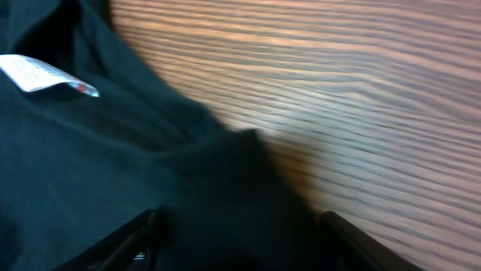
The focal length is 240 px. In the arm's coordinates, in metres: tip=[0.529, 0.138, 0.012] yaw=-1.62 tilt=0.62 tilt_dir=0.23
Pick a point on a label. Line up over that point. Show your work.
Label: at (34, 74)
Where the gripper would land: (240, 221)
Offset right in the image ≈ -0.098 m
Offset up in the image ≈ 0.065 m
Image right, in the arm's axes = (cos(yaw), sin(yaw)) = (cos(-1.62), sin(-1.62)) = (-0.049, -0.999)
Image up, in the arm's axes = (-sin(yaw), cos(yaw)) = (0.999, -0.049)
Move = offset right × image right + offset up × image up = -0.098 × (-0.049, -0.999) + 0.065 × (0.999, -0.049) = (0.070, 0.095) m
Goal = tip + move = (0.529, 0.138) + (0.070, 0.095) = (0.599, 0.233) m
Distance to move = √(0.070² + 0.095²) = 0.118 m
Already lined up (within 0.02 m)? 0.118 ≥ 0.02, so no
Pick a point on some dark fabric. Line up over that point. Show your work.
Dark fabric: at (124, 153)
Where the gripper would land: (240, 221)
Offset right in the image ≈ -0.058 m
Offset up in the image ≈ 0.029 m
Image right, in the arm's axes = (cos(yaw), sin(yaw)) = (cos(-1.62), sin(-1.62)) = (-0.049, -0.999)
Image up, in the arm's axes = (-sin(yaw), cos(yaw)) = (0.999, -0.049)
Move = offset right × image right + offset up × image up = -0.058 × (-0.049, -0.999) + 0.029 × (0.999, -0.049) = (0.032, 0.057) m
Goal = tip + move = (0.529, 0.138) + (0.032, 0.057) = (0.561, 0.195) m
Distance to move = √(0.032² + 0.057²) = 0.065 m
Already lined up (within 0.02 m)? 0.065 ≥ 0.02, so no
